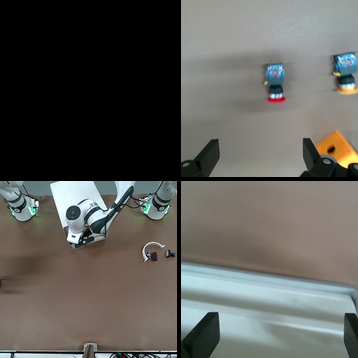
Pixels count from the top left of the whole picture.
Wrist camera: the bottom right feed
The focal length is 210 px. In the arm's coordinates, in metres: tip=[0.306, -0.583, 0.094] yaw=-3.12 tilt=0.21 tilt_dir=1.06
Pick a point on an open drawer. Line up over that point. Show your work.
Open drawer: at (254, 302)
Where the gripper would land: (295, 272)
Gap right in the image ~ -0.047 m
Gap up in the image ~ -0.030 m
Image right, in the arm's axes = (cos(yaw), sin(yaw)) = (cos(-3.12), sin(-3.12)) = (-1.000, -0.022)
Image up, in the arm's axes = (-sin(yaw), cos(yaw)) = (0.022, -1.000)
Move = gap right * image right + gap up * image up = -0.047 * (-1.000, -0.022) + (-0.030) * (0.022, -1.000) = (0.046, 0.031) m
Goal = tip + move = (0.306, -0.583) + (0.046, 0.031) = (0.352, -0.552) m
Distance to move = sqrt(0.046**2 + 0.031**2) = 0.055 m
Lined up to begin with (within 0.02 m)? 0.055 >= 0.02, so no
